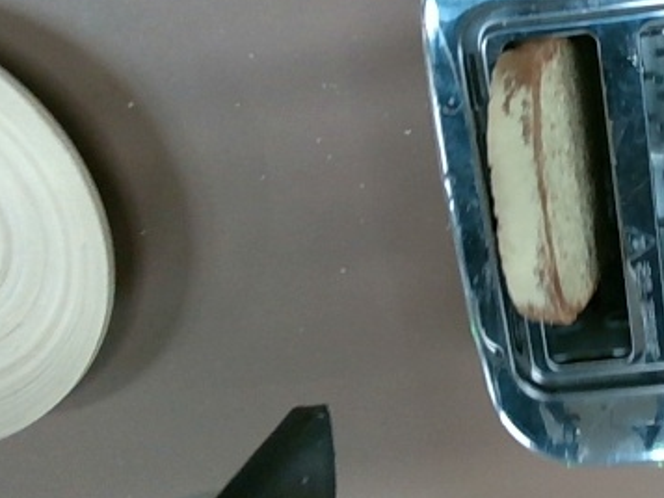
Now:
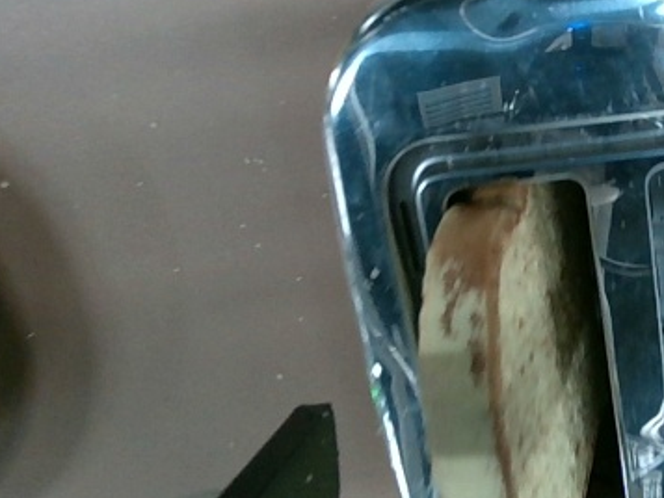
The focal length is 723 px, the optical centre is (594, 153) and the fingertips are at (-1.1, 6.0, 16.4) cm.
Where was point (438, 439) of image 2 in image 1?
[498, 181]
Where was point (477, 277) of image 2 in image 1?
[526, 79]
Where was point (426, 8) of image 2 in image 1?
out of view
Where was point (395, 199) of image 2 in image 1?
[466, 51]
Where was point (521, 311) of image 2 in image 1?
[553, 117]
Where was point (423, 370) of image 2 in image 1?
[489, 144]
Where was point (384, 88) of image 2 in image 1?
out of view
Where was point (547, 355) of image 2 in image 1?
[569, 163]
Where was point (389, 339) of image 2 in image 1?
[461, 148]
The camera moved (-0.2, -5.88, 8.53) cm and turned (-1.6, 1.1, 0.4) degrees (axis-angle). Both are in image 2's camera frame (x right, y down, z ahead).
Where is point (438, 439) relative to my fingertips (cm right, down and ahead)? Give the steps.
Match in image 1: (498, 181)
Lens distortion: small
With the camera's turn undone = (498, 181) rotated by (1.6, -1.1, -0.4) degrees = (484, 162)
Shift in y = 162 - 439 = -277 px
Pixels from centre = 162 - 153 = 9 px
Depth = (focal length * move down - pixels from centre * move ahead) / shift = (723 * (-5.88) - 9 * 8.53) / (-277) = (-4251.24 - 76.77) / (-277) = -4328.01 / (-277) = 15.6 cm
Right of the camera = (x - centre x) * depth / focal length = (438 - 594) * 15.6 / 723 = -3.4 cm
Down from the camera = (y - centre y) * depth / focal length = (439 - 153) * 15.6 / 723 = 6.2 cm
Offset = (right, down, depth) - fingertips = (-3.4, 6.2, 15.6) - (-1.1, 6.0, 16.4) = (-2.3, 0.2, -0.8) cm
If I closed now, would that point be between the fingertips? maybe
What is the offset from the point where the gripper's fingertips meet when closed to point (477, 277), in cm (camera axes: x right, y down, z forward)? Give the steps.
Match in image 1: (526, 79)
Lens distortion: small
With the camera's turn undone = (526, 79) rotated by (1.6, -1.1, -0.4) degrees = (511, 59)
Shift in y = 59 - 277 = -218 px
Pixels from centre = 59 - 153 = -94 px
Depth = (focal length * move down - pixels from centre * move ahead) / shift = (723 * (-5.88) - (-94) * 8.53) / (-218) = (-4251.24 - (-801.82)) / (-218) = -3449.42 / (-218) = 15.8 cm
Right of the camera = (x - centre x) * depth / focal length = (477 - 594) * 15.8 / 723 = -2.6 cm
Down from the camera = (y - centre y) * depth / focal length = (277 - 153) * 15.8 / 723 = 2.7 cm
Offset = (right, down, depth) - fingertips = (-2.6, 2.7, 15.8) - (-1.1, 6.0, 16.4) = (-1.5, -3.3, -0.6) cm
If I closed now, would that point be between the fingertips? no
